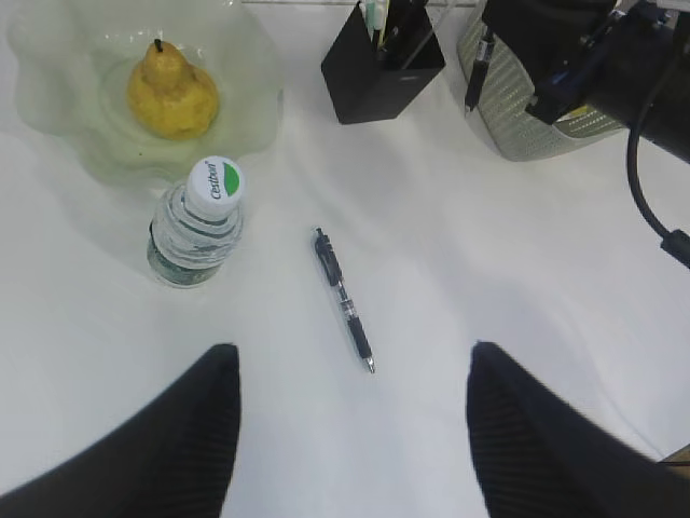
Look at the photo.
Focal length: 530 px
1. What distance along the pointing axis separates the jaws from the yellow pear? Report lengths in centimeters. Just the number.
34.7
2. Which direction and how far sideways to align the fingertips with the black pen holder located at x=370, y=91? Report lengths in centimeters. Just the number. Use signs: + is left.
-1.8
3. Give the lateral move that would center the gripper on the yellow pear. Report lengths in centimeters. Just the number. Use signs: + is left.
14.8
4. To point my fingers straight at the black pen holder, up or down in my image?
up
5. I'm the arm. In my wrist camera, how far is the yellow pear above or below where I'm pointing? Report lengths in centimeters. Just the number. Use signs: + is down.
-2.8
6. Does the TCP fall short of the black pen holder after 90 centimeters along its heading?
No
